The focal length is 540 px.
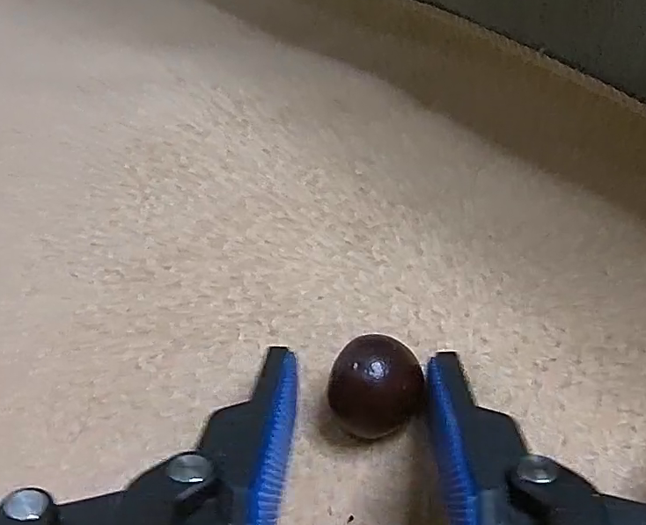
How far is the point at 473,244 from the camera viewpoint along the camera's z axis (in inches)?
5.67

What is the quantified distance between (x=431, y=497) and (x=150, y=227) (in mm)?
112

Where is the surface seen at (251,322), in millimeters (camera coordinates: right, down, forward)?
(-19, 16, 143)

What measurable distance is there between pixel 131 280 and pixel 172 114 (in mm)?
67

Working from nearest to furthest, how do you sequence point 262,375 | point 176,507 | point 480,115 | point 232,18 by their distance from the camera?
point 176,507, point 262,375, point 480,115, point 232,18

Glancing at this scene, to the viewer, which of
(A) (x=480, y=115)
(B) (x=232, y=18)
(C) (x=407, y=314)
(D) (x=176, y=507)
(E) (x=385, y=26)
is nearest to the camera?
(D) (x=176, y=507)

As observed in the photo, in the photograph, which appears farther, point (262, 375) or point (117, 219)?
point (117, 219)

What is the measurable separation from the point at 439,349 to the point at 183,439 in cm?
6.8

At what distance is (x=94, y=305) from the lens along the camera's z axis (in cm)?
15.1

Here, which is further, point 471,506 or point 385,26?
point 385,26

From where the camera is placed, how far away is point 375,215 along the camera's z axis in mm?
153

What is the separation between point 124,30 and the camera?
0.220 metres

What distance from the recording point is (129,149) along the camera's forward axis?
18.1 cm

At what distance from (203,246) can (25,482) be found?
87 millimetres

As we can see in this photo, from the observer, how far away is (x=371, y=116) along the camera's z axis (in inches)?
6.75

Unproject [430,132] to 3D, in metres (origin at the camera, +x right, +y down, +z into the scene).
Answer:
(0.034, -0.041, 0.165)

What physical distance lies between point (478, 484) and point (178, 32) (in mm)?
207

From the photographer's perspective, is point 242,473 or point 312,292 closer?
point 242,473

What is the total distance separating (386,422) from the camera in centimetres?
11.5

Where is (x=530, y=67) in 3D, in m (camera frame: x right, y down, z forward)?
(0.065, -0.061, 0.154)

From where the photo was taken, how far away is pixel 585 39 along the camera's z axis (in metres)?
0.131

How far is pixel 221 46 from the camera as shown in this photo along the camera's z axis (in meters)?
0.201

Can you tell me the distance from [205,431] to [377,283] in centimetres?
6.6
